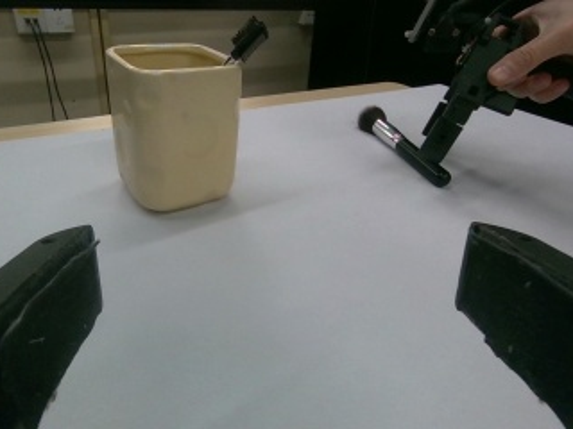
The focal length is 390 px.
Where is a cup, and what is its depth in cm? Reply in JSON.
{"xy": [174, 126], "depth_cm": 25.9}
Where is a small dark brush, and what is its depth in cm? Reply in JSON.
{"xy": [246, 42], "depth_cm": 25.7}
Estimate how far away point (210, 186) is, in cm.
30.3
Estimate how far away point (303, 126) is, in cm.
48.0
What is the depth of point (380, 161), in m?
0.409
